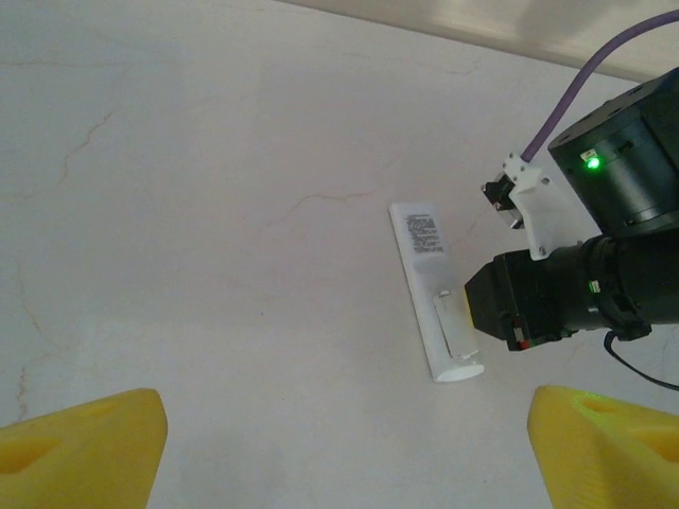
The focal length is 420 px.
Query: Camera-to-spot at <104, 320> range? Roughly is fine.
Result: The depth is 13 in.
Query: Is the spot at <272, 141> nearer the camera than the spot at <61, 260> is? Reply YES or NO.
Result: NO
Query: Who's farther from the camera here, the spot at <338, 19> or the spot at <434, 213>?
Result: Probably the spot at <338, 19>.
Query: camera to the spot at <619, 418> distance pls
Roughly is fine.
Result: About 3 in.
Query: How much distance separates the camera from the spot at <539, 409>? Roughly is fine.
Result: It's 4 in away.
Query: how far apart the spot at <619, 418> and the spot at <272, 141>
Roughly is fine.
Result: That's roughly 16 in.
